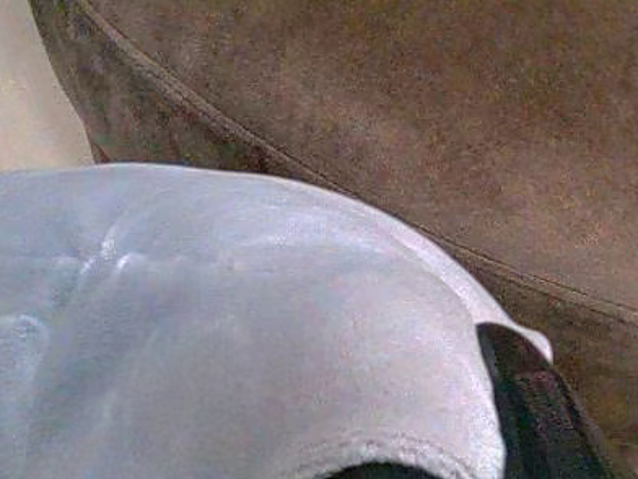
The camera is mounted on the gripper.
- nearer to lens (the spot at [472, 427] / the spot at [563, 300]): The spot at [472, 427]
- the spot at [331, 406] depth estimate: 6.3 centimeters
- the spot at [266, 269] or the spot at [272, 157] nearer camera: The spot at [266, 269]
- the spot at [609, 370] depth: 31.3 centimeters
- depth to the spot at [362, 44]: 30.4 centimeters
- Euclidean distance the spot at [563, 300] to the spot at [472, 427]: 24.5 centimeters
